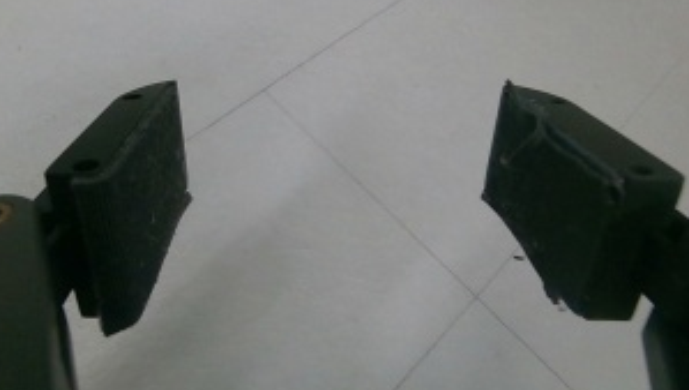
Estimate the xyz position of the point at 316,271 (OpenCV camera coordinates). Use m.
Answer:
(-0.008, 0.021, 0.143)

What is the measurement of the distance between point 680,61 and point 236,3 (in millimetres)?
178

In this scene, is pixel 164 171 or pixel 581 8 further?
pixel 581 8

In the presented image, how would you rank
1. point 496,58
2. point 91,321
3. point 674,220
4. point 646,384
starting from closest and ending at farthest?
point 674,220 < point 91,321 < point 646,384 < point 496,58

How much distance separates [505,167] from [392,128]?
66mm

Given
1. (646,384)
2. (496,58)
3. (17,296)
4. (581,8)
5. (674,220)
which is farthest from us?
(581,8)

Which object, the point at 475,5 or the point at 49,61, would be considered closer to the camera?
the point at 49,61

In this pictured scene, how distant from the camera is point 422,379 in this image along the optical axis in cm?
13.6

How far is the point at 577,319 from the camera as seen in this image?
152 millimetres

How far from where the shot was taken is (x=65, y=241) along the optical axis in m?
0.077

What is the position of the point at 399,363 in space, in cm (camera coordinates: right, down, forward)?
(1.4, 4.4, 13.6)

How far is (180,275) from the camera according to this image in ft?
0.441

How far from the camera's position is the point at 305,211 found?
0.491ft

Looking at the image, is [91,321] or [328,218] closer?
[91,321]

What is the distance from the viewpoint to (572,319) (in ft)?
0.497

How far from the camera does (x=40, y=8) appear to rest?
163 millimetres

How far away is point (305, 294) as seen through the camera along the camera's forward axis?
13.9cm

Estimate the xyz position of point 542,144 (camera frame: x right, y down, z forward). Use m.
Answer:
(0.036, -0.009, 0.094)

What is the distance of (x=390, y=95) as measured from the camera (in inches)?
6.86

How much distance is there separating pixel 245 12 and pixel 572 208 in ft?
0.448

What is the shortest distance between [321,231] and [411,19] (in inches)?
3.75

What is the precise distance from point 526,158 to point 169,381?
98 millimetres

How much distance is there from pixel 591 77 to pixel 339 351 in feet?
0.465
